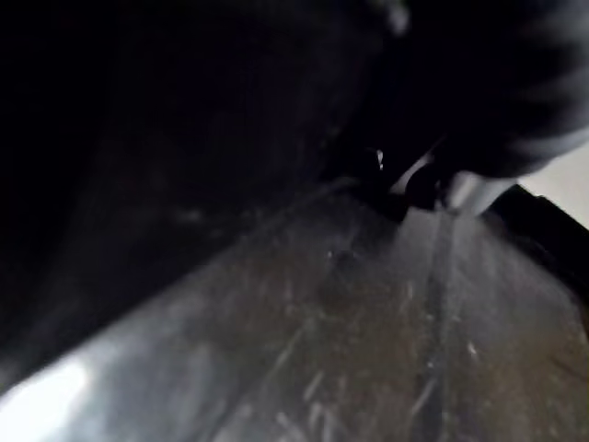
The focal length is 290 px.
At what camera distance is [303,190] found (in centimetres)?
10.1

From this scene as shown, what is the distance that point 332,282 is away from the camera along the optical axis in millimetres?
84

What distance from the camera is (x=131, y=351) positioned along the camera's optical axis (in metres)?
0.058

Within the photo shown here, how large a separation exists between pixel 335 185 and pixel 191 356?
0.248ft

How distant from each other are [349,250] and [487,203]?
0.046 meters

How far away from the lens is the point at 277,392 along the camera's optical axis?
0.081 meters

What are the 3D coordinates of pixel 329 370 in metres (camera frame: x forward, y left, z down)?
(0.076, -0.008, 0.035)

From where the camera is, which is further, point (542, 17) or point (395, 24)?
point (395, 24)

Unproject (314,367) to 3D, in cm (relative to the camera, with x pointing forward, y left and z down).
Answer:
(7.0, -0.3, 3.1)

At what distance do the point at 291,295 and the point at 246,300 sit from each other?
12 mm

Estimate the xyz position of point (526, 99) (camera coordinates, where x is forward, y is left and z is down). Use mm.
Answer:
(62, -49, -30)

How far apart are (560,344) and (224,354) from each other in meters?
0.138

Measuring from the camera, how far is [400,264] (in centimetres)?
10.3

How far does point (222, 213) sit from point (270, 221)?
0.014 meters

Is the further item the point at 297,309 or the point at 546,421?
the point at 546,421

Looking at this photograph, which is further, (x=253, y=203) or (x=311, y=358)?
(x=253, y=203)

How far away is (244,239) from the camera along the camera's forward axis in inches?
3.16

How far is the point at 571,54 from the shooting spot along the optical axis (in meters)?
0.054

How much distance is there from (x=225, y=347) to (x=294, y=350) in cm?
2.0

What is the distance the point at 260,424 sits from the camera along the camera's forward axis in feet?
0.249

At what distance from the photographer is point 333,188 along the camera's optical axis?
0.110 meters
